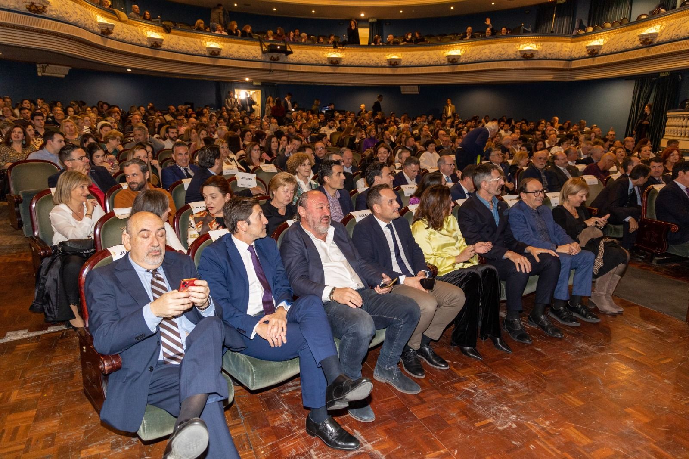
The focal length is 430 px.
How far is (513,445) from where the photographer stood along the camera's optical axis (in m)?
2.16

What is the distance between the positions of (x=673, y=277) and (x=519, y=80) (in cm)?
1205

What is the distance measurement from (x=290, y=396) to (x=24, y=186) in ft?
12.2

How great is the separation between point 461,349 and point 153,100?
1585 centimetres

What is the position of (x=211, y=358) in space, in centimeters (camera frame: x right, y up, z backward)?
(-54, -52, -177)

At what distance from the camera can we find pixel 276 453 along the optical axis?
2.08m

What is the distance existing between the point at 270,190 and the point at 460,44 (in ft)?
46.5

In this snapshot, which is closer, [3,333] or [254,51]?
[3,333]

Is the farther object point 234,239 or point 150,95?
point 150,95

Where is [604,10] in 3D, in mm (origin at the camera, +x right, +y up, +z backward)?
(8481, 7132, -14141)

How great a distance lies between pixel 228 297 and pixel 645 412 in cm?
240

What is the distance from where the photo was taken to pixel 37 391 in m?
2.45

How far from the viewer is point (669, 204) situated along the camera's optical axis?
4.48 m

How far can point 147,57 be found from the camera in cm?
1255

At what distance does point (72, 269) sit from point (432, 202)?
2469 mm

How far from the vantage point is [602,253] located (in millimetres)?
3684

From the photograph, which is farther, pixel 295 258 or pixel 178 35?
pixel 178 35

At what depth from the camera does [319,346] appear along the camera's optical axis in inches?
82.3

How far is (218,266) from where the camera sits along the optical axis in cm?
222

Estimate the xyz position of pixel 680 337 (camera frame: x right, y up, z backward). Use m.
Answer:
(2.57, -0.83, -3.32)

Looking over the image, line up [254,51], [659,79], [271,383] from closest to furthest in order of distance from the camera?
1. [271,383]
2. [659,79]
3. [254,51]

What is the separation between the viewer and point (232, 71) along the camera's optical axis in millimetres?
14977

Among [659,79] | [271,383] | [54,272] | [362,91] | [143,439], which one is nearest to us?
[143,439]
